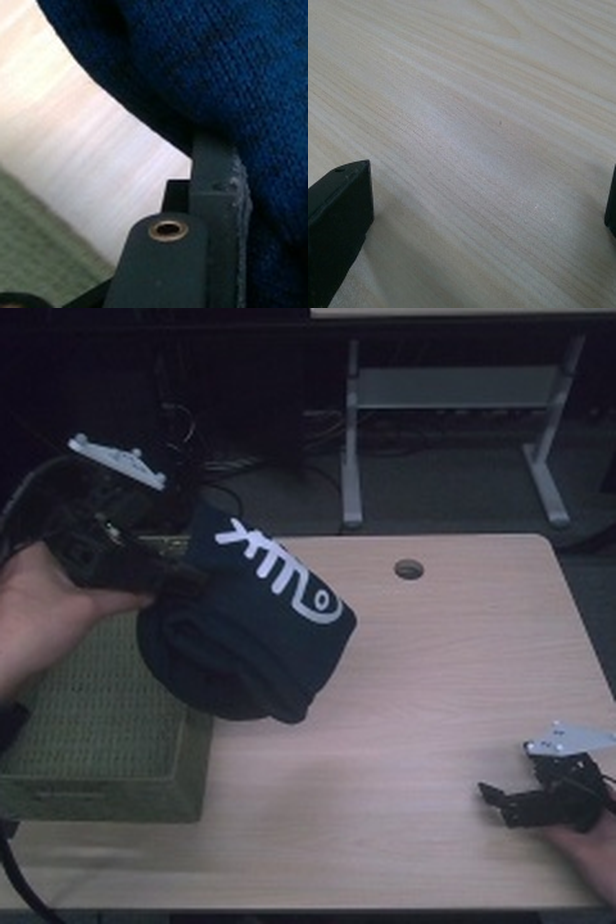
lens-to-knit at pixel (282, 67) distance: 8.9 cm.
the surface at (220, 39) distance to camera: 8.8 cm.
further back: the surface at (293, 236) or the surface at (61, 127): The surface at (61, 127).
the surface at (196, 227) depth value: 7.3 cm.
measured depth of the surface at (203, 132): 9.9 cm.
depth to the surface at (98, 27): 10.3 cm.
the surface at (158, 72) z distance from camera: 9.3 cm.
